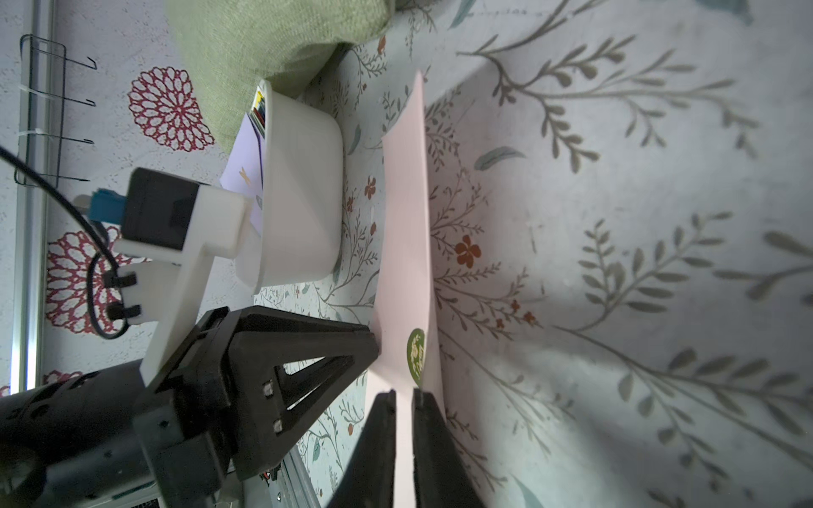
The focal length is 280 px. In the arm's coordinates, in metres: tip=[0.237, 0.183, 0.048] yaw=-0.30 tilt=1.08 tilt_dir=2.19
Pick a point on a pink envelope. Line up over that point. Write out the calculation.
Pink envelope: at (405, 369)
Where the gripper would land: (486, 386)
Error right in the image ≈ -0.044 m
Error up in the image ≈ -0.002 m
Image right, in the arm's axes = (cos(yaw), sin(yaw)) = (cos(-0.30), sin(-0.30)) = (0.955, -0.296)
Image up, in the arm's axes = (-sin(yaw), cos(yaw)) = (0.296, 0.955)
Move = error right × image right + error up × image up = -0.044 × (0.955, -0.296) + (-0.002) × (0.296, 0.955) = (-0.043, 0.011) m
New position = tip + move = (0.237, 0.183) + (-0.043, 0.011) = (0.194, 0.194) m
Distance to move = √((-0.043)² + 0.011²) = 0.044 m
Lined up to begin with (within 0.02 m)? 0.044 ≥ 0.02, so no
